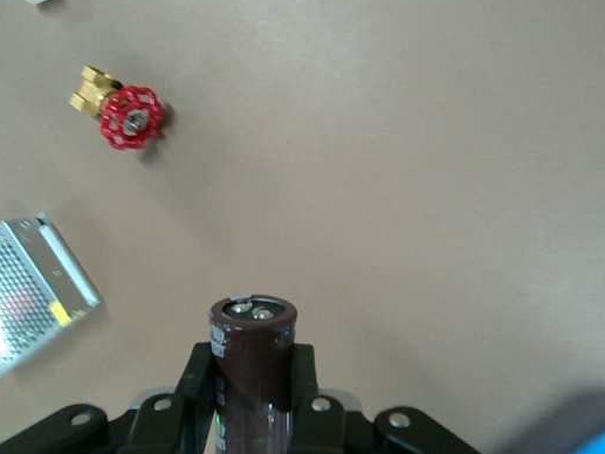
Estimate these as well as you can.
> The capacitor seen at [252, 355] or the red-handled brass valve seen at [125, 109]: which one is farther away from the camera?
the red-handled brass valve
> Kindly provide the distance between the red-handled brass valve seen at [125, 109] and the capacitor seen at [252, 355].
about 24.1 centimetres
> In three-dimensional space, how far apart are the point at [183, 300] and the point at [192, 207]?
about 7.8 centimetres
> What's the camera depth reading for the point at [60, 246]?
about 38.5 centimetres
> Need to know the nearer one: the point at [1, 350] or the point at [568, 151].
the point at [568, 151]
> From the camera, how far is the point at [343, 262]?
about 34.5 centimetres
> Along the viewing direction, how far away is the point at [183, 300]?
about 37.4 centimetres
